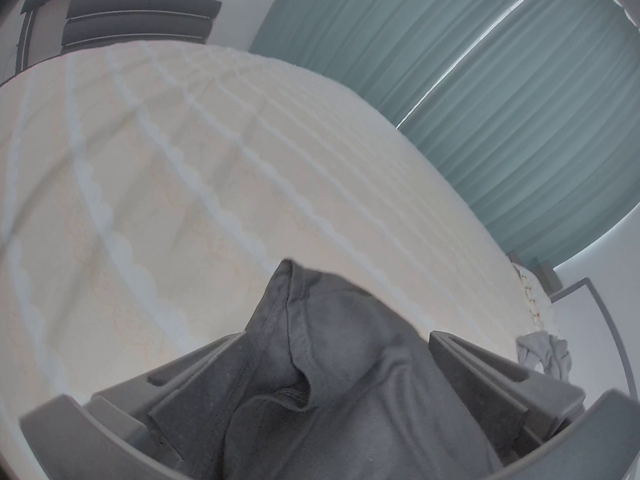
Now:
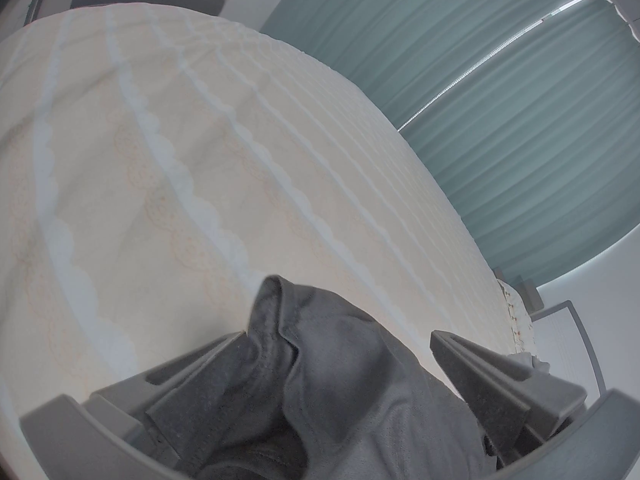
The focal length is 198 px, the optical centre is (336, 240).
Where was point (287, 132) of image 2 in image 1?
[287, 147]
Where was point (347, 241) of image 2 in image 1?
[347, 234]
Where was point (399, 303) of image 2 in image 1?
[399, 284]
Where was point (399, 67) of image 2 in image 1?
[390, 64]
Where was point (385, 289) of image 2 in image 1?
[383, 271]
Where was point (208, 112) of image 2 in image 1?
[220, 140]
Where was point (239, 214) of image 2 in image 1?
[256, 219]
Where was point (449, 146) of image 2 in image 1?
[449, 136]
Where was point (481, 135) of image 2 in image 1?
[479, 121]
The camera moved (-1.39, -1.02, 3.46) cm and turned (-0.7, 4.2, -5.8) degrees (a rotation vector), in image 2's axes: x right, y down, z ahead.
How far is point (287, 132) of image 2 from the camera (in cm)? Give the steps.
Match in image 1: (287, 147)
Lens distortion: too large to triangulate
Depth ~ 20.4 cm
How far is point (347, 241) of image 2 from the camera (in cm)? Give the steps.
Match in image 1: (347, 234)
Lens distortion: small
Without the rotation = (347, 234) rotated by (0.7, -4.2, 5.8) degrees = (333, 232)
Shift in x = 333 - 347 = -14 px
Pixels from centre = 333 - 336 = -3 px
Depth = (focal length * move right - pixels from centre * move ahead) / shift = (198 * (-1.39) - (-3) * 3.46) / (-14) = (-275.22 - (-10.38)) / (-14) = -264.84 / (-14) = 18.9 cm
